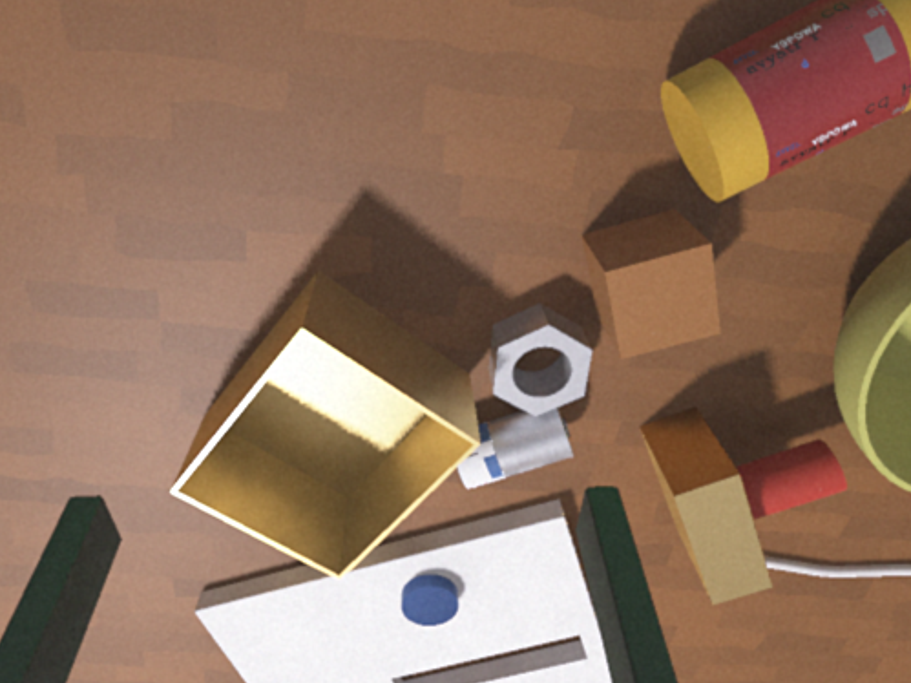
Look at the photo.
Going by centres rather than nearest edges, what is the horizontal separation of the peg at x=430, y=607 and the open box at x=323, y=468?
12.4 cm
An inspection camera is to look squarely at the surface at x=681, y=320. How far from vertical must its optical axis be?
0 deg
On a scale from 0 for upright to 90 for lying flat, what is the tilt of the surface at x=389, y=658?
90 deg
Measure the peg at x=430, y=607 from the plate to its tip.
0.8 cm
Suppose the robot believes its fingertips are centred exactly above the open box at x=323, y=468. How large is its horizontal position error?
10.9 cm
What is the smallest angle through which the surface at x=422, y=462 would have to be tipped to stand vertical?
0 deg
